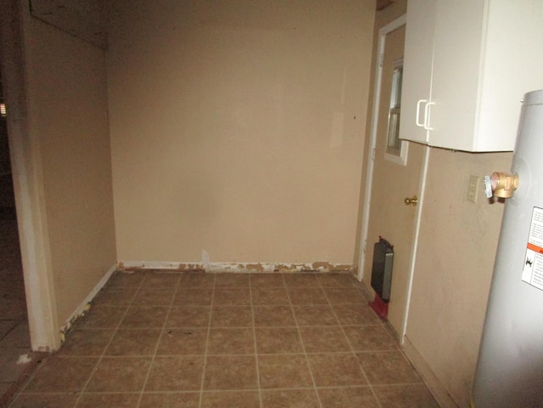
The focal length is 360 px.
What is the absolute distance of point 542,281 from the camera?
3.11ft

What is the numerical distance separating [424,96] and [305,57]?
1602 mm

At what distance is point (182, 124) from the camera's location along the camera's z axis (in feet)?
10.2

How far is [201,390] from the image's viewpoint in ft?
6.26

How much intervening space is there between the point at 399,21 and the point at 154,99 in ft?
6.49

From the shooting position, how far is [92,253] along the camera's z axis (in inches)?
110

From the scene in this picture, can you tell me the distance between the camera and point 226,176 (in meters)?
3.22

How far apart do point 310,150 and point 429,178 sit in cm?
134

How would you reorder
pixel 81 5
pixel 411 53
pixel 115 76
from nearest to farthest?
pixel 411 53 → pixel 81 5 → pixel 115 76

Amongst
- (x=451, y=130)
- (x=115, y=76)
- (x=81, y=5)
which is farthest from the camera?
(x=115, y=76)

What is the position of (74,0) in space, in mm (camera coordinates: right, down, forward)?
(-1299, -1338, 2381)

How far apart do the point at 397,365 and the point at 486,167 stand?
1.28 m

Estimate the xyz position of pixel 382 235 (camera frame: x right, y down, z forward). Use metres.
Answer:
(0.84, 0.24, 2.76)

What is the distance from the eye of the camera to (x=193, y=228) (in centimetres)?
330

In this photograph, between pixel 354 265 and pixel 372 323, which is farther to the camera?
pixel 354 265

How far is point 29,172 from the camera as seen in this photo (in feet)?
6.31

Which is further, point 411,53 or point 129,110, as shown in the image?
point 129,110

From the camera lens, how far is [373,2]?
2.98m

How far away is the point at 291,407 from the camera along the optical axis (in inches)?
71.5

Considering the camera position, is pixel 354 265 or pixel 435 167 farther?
pixel 354 265

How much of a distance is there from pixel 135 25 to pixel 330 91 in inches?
66.5

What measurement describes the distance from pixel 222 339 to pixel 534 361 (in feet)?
5.87

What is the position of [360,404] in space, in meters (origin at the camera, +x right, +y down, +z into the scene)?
(0.46, 1.03, 1.86)
